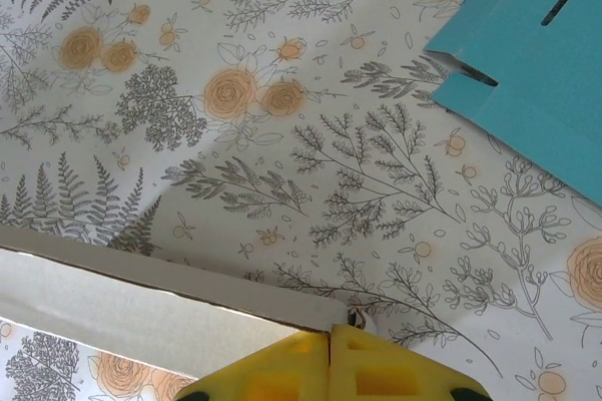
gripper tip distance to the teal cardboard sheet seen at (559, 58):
22cm
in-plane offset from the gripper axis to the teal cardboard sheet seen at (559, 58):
14cm to the right, 5cm up
